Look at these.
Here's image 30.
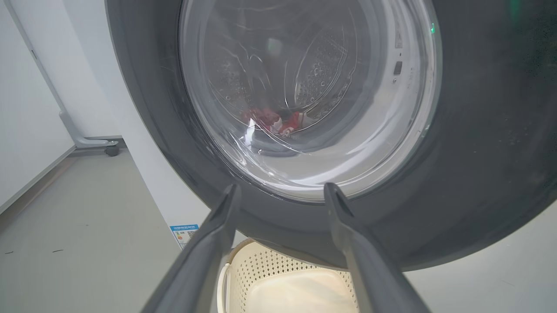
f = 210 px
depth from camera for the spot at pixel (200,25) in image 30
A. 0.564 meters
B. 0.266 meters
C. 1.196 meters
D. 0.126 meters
B. 0.266 meters
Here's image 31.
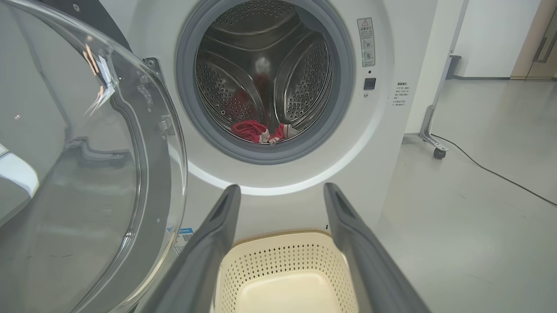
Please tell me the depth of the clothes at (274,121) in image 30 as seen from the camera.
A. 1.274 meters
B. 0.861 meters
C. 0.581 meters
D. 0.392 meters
D. 0.392 meters
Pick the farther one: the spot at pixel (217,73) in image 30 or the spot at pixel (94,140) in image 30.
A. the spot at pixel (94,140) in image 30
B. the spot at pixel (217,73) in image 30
A. the spot at pixel (94,140) in image 30
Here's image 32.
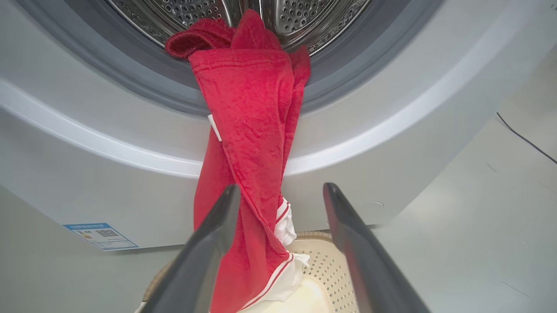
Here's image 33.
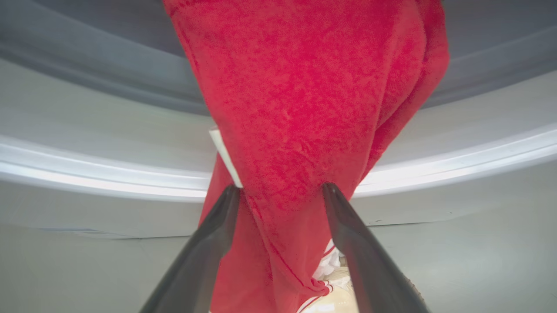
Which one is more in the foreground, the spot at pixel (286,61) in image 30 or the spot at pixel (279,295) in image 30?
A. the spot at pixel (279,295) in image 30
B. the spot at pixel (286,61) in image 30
B. the spot at pixel (286,61) in image 30
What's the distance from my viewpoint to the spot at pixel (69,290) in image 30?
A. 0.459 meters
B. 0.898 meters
A. 0.459 meters
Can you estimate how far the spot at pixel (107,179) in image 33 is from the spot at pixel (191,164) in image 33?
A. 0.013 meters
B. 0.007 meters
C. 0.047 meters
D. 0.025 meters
C. 0.047 meters
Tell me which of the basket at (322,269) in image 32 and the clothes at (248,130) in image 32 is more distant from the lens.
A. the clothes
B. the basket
B. the basket
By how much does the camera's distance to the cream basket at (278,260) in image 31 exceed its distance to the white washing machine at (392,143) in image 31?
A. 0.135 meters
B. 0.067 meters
B. 0.067 meters
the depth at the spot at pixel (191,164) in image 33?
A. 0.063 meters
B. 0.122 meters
B. 0.122 meters
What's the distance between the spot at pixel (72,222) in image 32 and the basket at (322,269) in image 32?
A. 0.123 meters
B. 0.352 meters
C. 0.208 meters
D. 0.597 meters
B. 0.352 meters
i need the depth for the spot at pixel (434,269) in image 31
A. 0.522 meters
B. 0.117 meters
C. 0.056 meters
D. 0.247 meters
A. 0.522 meters
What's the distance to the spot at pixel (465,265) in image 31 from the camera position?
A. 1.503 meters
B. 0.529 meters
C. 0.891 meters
B. 0.529 meters
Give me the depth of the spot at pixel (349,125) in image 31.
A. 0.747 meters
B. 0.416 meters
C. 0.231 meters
B. 0.416 meters
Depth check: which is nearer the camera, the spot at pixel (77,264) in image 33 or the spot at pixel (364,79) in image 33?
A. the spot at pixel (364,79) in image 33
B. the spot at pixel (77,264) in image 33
A. the spot at pixel (364,79) in image 33
